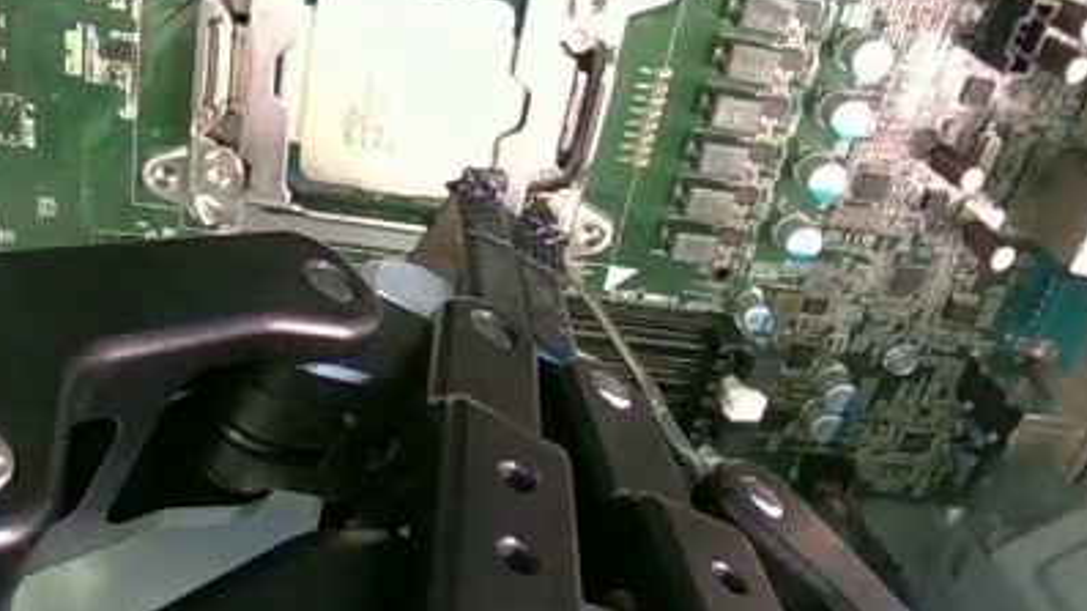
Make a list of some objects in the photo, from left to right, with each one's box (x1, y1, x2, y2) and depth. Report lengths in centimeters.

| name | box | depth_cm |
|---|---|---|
| cylindrical capacitor | [731, 285, 778, 340] | 24.3 |
| cylindrical capacitor | [772, 214, 824, 263] | 23.3 |
| cylindrical capacitor | [797, 153, 849, 208] | 22.6 |
| cylindrical capacitor | [813, 364, 860, 414] | 25.5 |
| cylindrical capacitor | [819, 93, 876, 142] | 22.0 |
| cylindrical capacitor | [838, 33, 898, 85] | 21.4 |
| cylindrical capacitor | [928, 145, 988, 195] | 22.5 |
| cylindrical capacitor | [961, 219, 1019, 274] | 23.6 |

